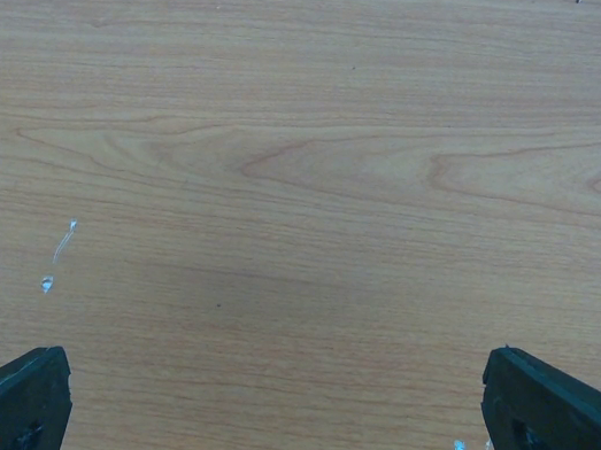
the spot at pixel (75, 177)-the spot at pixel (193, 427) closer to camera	spot at pixel (193, 427)
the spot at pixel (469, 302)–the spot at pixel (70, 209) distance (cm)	21.0
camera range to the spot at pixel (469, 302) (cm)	22.6
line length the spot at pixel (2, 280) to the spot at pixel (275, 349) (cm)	13.9
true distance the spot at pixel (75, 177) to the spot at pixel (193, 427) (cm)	14.6
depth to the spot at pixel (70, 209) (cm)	23.2
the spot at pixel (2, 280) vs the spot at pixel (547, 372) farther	spot at pixel (2, 280)
